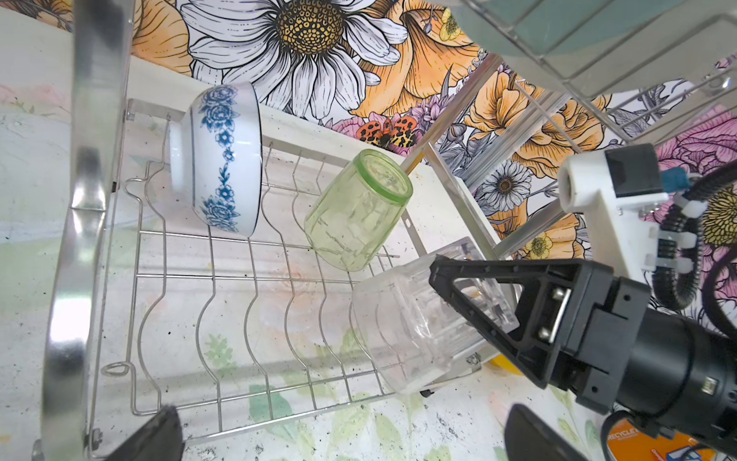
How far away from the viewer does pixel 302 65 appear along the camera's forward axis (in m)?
0.549

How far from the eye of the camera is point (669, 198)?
0.716 feet

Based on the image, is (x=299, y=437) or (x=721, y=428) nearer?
(x=721, y=428)

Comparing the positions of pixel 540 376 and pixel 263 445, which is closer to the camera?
pixel 540 376

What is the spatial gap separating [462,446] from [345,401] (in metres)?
0.151

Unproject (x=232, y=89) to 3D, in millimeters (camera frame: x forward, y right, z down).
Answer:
(233, -99, -95)

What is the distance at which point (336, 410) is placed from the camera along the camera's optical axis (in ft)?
0.970

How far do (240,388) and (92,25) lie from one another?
248 millimetres

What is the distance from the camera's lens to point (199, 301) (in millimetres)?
279

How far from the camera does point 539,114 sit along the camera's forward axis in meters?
0.805

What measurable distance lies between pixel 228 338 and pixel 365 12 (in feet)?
1.609

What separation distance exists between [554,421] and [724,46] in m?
0.490

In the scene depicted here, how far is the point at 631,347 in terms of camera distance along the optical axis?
16.9 cm

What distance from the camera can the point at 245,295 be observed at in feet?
1.017

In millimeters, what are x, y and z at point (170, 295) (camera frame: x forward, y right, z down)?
(267, -170, 52)

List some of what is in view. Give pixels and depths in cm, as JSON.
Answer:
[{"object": "rack", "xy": [99, 109], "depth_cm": 9.7}]

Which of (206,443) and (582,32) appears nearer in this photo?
(582,32)

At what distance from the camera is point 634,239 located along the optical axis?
0.209 metres
